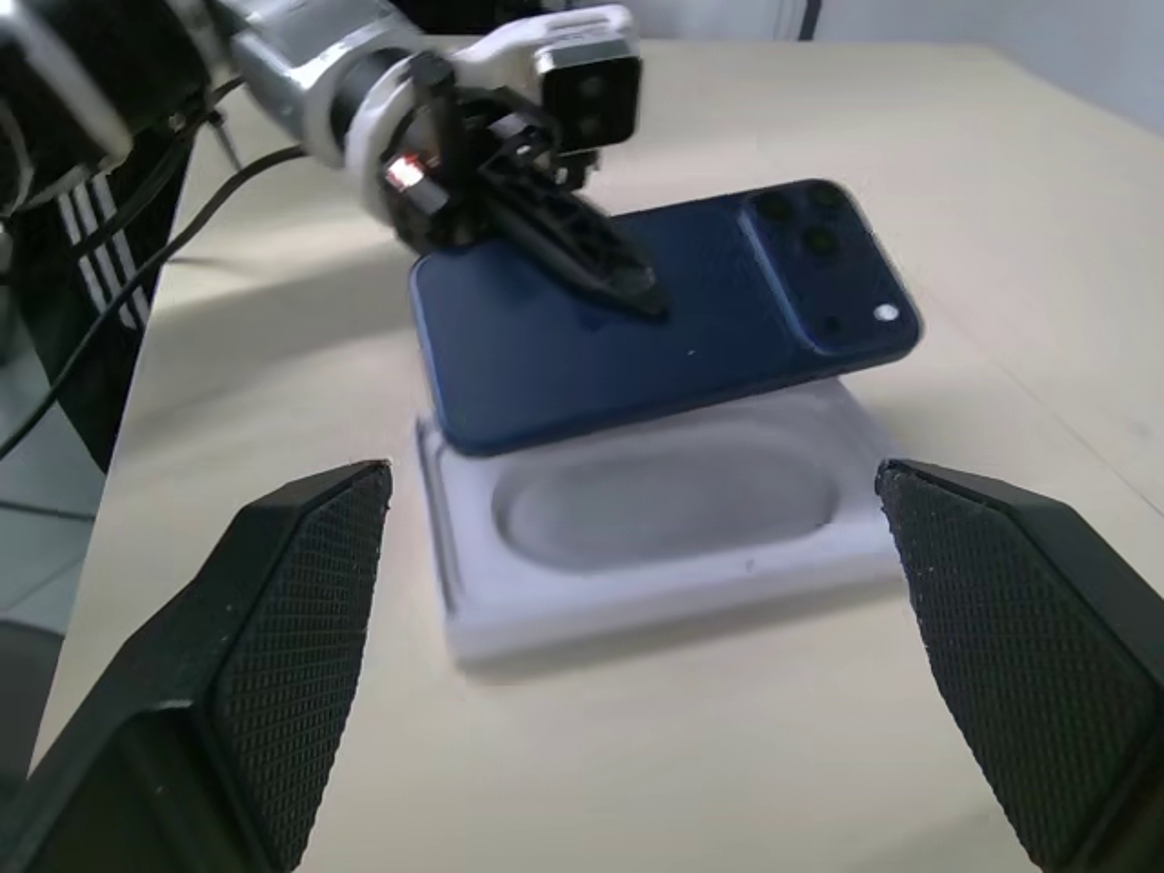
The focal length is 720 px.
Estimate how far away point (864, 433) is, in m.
0.277
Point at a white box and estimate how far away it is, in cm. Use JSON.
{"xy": [721, 508], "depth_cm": 24.9}
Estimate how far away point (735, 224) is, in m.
0.238
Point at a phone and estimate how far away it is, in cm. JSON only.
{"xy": [786, 295], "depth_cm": 22.6}
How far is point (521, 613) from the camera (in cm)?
22.0
